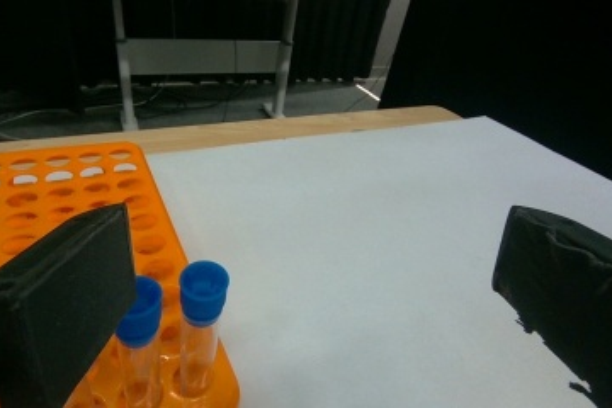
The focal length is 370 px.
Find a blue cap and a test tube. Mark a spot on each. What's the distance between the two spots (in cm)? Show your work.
Blue cap: pixel (204, 276), depth: about 12.5 cm
Test tube: pixel (140, 352), depth: about 12.0 cm
Gap across the image: about 3.2 cm
Depth gap = 12.5 - 12.0 = 0.5 cm
Total distance = sqrt(gap across the image^2 + depth gap^2) = sqrt(3.2^2 + 0.5^2) = 3.2 cm
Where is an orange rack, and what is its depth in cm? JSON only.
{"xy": [19, 191], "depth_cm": 24.4}
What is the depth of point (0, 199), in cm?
23.6
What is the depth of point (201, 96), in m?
2.086
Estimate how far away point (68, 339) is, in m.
0.062
